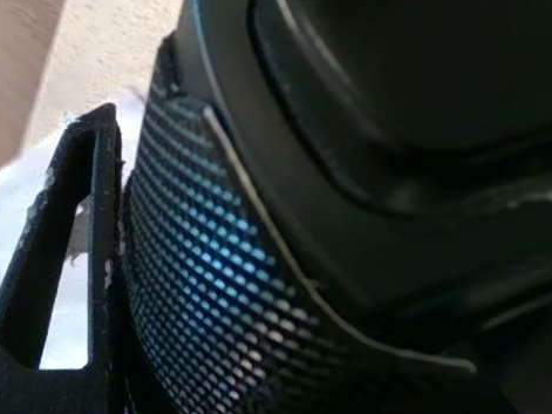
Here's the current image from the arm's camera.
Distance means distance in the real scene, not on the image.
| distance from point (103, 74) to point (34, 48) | 148.8 cm |
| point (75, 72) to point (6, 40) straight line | 167.1 cm |
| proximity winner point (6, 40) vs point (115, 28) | point (115, 28) |
